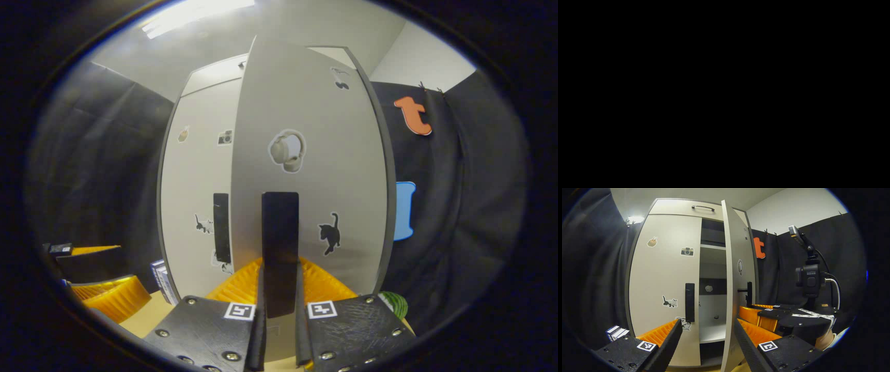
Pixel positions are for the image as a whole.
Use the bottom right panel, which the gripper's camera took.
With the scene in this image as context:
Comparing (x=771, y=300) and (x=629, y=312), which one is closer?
(x=629, y=312)

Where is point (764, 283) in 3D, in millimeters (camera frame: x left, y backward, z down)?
(-418, -1092, 51)

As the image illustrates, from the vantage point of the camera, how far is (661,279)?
30.1 cm

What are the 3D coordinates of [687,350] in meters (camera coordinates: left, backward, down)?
(0.132, -0.305, 0.317)

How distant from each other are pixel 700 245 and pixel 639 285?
29.9 cm

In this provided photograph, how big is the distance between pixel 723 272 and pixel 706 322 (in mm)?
413

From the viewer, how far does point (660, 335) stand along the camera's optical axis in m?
0.087

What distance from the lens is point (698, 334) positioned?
33.3 cm

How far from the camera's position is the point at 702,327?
22.19 inches

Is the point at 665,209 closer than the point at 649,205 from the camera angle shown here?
Yes

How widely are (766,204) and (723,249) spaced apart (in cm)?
180.2

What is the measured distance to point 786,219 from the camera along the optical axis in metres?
1.096

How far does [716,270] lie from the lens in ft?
2.381

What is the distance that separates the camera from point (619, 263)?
0.569 meters

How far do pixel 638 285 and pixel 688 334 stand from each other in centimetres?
26.1

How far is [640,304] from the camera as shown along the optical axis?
0.840 feet

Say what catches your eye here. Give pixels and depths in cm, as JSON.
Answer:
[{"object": "cabinet", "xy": [714, 312], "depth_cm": 69.4}]

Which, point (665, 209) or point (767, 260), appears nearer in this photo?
point (665, 209)
